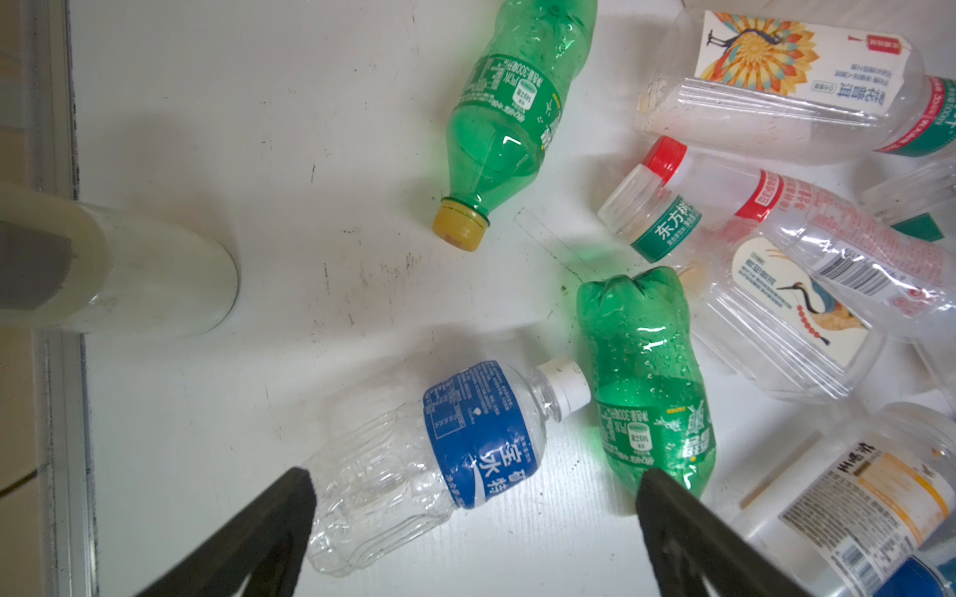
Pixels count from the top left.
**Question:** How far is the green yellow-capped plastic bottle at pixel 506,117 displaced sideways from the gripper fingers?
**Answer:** 1.8 cm right

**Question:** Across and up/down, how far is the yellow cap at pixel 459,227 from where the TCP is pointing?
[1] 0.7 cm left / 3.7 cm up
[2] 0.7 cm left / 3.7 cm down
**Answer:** 1

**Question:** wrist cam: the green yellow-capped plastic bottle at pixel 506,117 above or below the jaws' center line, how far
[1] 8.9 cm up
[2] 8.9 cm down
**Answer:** 1

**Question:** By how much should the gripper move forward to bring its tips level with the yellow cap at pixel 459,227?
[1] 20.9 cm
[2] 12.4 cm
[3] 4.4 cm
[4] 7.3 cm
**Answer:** 2

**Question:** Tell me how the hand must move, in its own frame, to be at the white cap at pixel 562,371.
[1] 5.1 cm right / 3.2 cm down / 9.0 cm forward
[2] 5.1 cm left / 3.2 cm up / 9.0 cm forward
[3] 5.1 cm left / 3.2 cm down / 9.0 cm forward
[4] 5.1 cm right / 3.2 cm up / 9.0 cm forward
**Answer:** 1

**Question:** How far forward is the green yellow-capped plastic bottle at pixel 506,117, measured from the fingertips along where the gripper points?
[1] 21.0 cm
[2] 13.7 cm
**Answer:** 2

